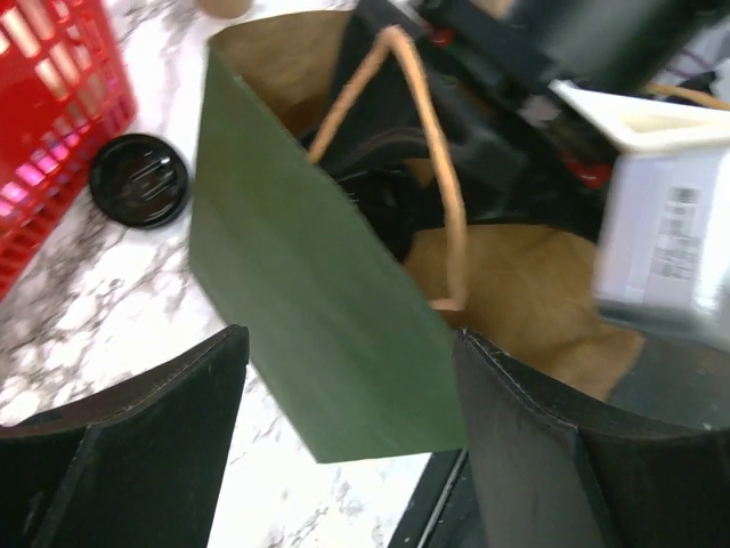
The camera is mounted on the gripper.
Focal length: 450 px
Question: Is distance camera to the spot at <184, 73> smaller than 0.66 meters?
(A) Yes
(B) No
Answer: A

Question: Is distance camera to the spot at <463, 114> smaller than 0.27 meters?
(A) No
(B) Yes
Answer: B

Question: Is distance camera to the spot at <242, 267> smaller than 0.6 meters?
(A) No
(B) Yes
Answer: B

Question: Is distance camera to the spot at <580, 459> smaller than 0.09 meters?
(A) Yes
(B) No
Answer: A

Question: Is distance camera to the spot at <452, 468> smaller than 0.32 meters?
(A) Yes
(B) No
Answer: B

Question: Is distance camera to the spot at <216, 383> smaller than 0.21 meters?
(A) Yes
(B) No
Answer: A

